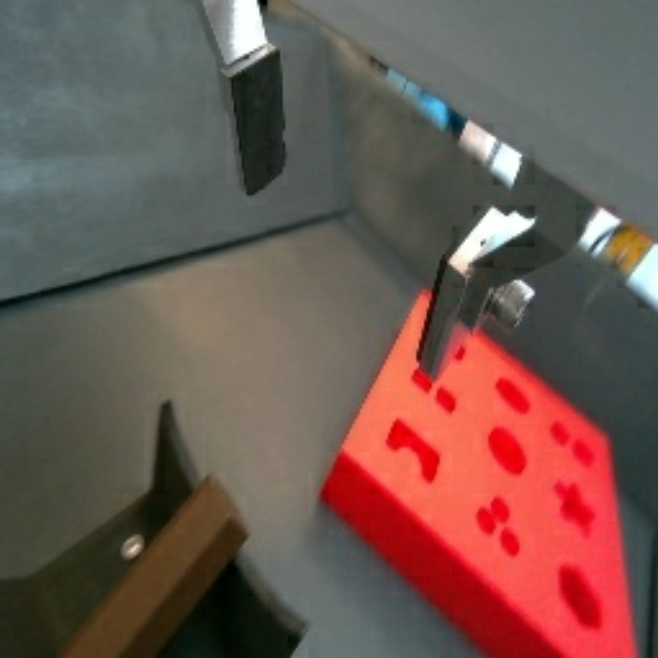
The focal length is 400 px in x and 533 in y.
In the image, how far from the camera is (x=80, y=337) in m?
0.322

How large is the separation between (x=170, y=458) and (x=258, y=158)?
0.478 ft

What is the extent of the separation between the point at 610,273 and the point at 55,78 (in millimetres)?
579

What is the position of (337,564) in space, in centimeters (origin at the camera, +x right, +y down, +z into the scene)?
(1.2, 12.9, 29.3)

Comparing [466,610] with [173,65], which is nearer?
[466,610]

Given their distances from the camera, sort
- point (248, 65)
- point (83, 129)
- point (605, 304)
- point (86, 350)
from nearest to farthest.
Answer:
point (248, 65)
point (86, 350)
point (83, 129)
point (605, 304)

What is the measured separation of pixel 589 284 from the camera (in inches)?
18.20

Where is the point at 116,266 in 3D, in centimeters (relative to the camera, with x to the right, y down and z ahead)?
(-18.9, -4.4, 36.8)

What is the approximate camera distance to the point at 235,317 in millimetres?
401

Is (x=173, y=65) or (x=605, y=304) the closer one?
(x=173, y=65)

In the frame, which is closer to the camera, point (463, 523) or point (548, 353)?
point (463, 523)

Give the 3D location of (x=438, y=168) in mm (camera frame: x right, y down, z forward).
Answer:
(159, -165, 546)

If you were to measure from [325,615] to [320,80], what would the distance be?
530 millimetres

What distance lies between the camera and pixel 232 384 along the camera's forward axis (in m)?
0.352

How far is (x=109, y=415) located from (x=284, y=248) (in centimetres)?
26.8

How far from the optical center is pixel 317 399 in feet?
1.243

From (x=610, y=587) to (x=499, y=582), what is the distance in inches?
4.26

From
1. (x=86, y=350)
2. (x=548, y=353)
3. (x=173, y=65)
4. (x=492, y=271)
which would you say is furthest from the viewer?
(x=548, y=353)

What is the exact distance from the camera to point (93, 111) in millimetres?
361

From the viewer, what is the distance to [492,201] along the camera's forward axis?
0.512 metres

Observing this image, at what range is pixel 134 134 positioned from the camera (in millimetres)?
387

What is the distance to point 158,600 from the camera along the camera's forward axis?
0.180 m

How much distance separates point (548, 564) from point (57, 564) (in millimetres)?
329
